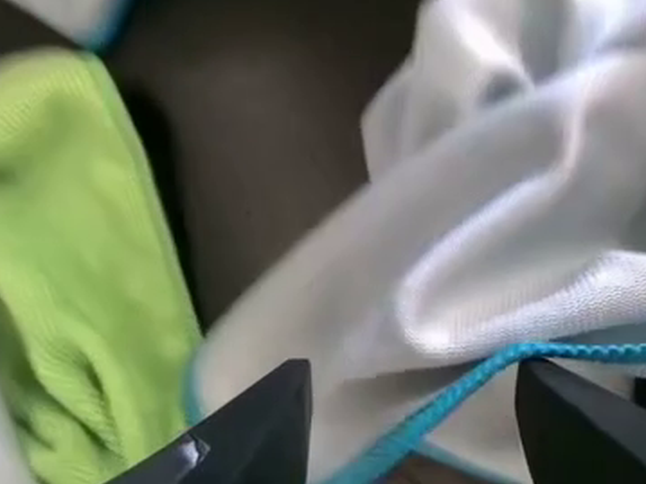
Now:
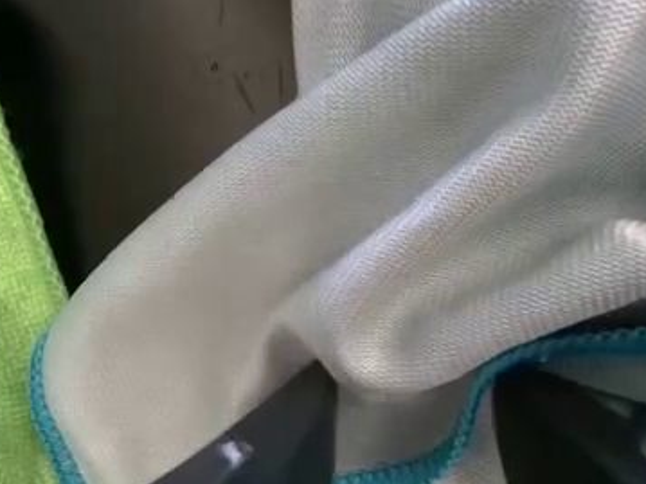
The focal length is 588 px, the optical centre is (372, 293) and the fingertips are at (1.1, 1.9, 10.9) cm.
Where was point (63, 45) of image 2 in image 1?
[189, 126]
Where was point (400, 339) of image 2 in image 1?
[447, 328]
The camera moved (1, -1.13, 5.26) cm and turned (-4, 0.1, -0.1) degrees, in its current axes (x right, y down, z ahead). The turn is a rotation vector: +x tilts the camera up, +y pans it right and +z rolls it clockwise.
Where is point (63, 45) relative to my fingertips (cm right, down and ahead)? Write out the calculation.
Same point in image 1: (189, 126)
Lens distortion: small
With the camera's turn undone = (189, 126) rotated by (4, -0.1, 0.1) degrees = (184, 80)
Disparity in x = 184 − 63 = 121 px
Pixels from centre = 184 − 372 = -188 px
Depth = (focal length × move right − pixels from centre × move ahead) ÷ disparity = (588 × 1 − (-188) × 5.26) ÷ 121 = (588 − (-988.88)) ÷ 121 = 1576.88 ÷ 121 = 13.0 cm
Right of the camera = (x − centre x) × depth ÷ focal length = (63 − 372) × 13.0 ÷ 588 = -6.8 cm
Down from the camera = (y − centre y) × depth ÷ focal length = (45 − 293) × 13.0 ÷ 588 = -5.5 cm
Offset = (right, down, depth) − fingertips = (-6.8, -5.5, 13.0) − (1.1, 1.9, 10.9) = (-7.9, -7.4, 2.1) cm
Between the fingers? no
